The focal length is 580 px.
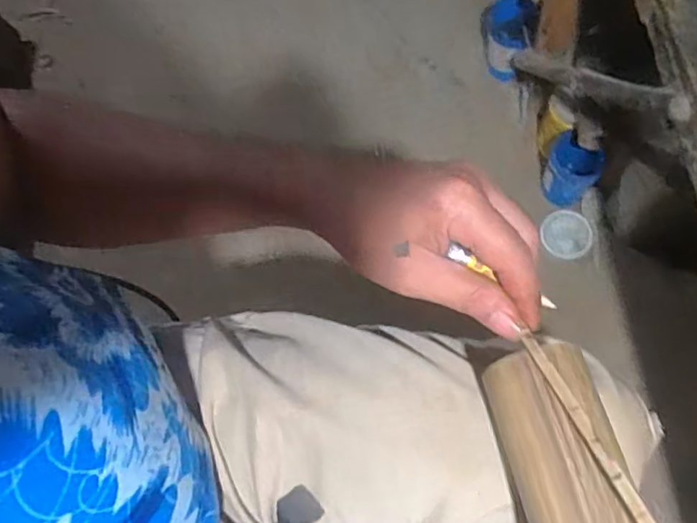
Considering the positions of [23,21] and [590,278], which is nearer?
[590,278]

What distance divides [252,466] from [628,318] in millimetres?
780

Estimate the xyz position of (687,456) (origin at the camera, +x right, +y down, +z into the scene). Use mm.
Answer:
(539, 310, 875)

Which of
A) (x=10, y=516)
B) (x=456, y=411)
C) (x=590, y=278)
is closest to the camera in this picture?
(x=10, y=516)

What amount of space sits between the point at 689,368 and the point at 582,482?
768 mm

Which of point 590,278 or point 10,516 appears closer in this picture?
point 10,516

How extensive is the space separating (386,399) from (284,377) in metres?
0.074

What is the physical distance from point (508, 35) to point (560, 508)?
3.043 ft

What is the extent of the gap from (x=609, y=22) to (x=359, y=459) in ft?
2.584

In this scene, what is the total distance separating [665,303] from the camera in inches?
35.73

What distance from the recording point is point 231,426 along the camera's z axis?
381 millimetres

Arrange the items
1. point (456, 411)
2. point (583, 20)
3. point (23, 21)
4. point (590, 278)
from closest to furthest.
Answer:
1. point (456, 411)
2. point (583, 20)
3. point (590, 278)
4. point (23, 21)

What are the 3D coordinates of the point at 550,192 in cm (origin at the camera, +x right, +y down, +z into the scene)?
(34.9, -11.9, 97.4)

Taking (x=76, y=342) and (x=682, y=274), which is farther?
(x=682, y=274)

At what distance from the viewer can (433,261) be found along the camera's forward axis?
29.3cm

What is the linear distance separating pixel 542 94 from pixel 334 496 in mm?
870

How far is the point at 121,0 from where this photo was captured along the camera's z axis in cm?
140.0

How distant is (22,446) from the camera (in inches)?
8.69

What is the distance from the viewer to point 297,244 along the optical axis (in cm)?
101.5

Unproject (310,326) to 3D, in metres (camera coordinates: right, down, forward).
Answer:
(-0.027, 0.049, 0.433)

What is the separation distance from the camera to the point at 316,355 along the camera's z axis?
1.325 feet

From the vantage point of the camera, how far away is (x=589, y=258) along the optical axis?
3.141 feet

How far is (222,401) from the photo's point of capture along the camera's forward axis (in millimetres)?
390
